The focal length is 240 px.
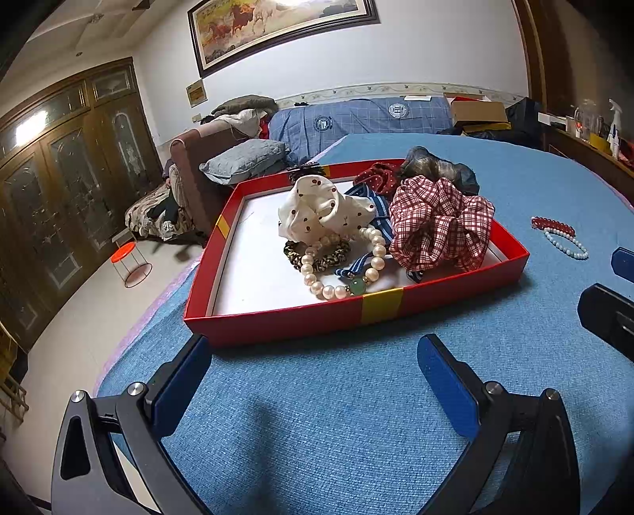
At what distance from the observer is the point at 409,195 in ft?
0.536

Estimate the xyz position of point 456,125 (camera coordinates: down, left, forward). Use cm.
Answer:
(-83.9, -84.7, 111.1)

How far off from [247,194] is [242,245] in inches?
5.06

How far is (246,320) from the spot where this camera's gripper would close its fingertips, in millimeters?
45

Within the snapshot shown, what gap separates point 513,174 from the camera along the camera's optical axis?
341 mm

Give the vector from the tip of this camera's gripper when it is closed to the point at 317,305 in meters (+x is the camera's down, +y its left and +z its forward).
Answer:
(-0.012, -0.002, 0.009)

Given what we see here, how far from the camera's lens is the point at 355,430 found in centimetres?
10.6

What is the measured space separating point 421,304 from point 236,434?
0.470 ft

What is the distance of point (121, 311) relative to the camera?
149.0cm

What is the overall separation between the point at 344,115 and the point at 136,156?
2968 millimetres

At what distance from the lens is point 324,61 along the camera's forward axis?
4.967 feet

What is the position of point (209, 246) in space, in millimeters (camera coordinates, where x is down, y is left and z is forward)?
(-18, 105, 224)

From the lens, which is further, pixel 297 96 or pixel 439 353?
pixel 297 96

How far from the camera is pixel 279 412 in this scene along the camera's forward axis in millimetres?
122

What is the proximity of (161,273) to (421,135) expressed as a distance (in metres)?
2.081

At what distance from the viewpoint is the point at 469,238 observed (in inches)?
6.03

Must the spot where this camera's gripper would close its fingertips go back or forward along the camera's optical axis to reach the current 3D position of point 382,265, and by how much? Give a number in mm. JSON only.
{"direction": "forward", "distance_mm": 40}

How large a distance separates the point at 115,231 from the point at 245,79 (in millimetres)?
2526

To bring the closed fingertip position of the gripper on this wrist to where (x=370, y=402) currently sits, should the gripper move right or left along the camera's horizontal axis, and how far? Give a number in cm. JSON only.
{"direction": "right", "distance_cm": 3.0}

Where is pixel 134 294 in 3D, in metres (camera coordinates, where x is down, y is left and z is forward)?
(0.250, 1.520, 1.635)

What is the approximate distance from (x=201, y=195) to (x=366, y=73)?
5.284 feet

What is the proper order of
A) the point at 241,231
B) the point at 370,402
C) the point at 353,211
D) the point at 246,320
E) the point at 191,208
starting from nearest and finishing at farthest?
the point at 370,402, the point at 246,320, the point at 353,211, the point at 241,231, the point at 191,208

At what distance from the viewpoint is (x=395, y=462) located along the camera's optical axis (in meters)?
0.087

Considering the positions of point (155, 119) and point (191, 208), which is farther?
point (155, 119)

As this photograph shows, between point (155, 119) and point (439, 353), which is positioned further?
point (155, 119)

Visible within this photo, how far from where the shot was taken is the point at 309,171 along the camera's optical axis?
27.5cm

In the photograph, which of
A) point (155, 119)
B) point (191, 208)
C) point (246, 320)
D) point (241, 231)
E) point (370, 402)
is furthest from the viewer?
point (155, 119)
